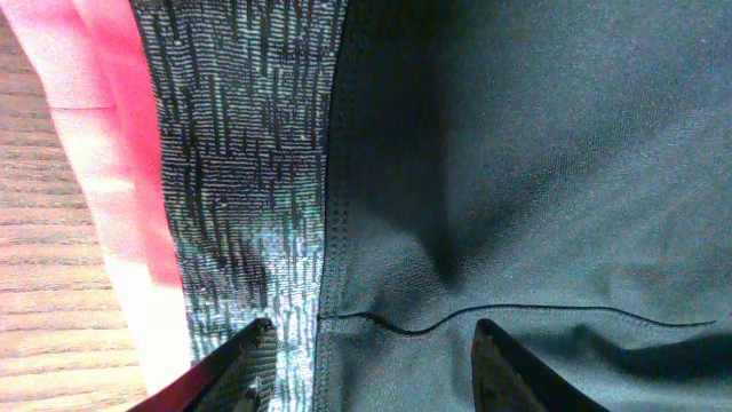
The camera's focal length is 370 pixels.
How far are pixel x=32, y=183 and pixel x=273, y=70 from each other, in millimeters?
66 millimetres
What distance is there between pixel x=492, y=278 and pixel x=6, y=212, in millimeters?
138 millimetres
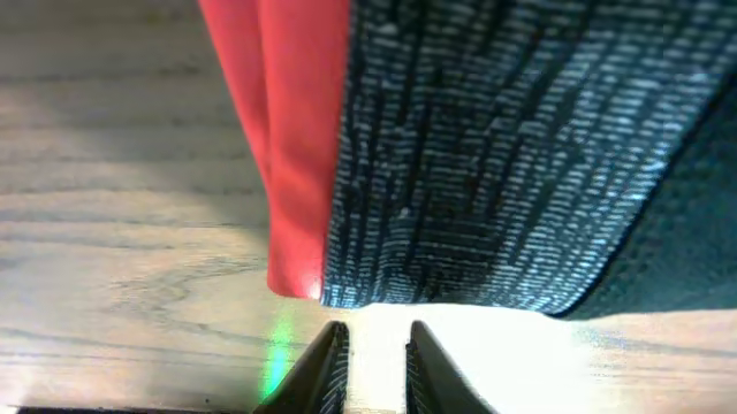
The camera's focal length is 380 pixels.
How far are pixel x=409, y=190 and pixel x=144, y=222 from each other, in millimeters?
55 millimetres
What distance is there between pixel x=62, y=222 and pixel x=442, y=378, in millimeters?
82 millimetres
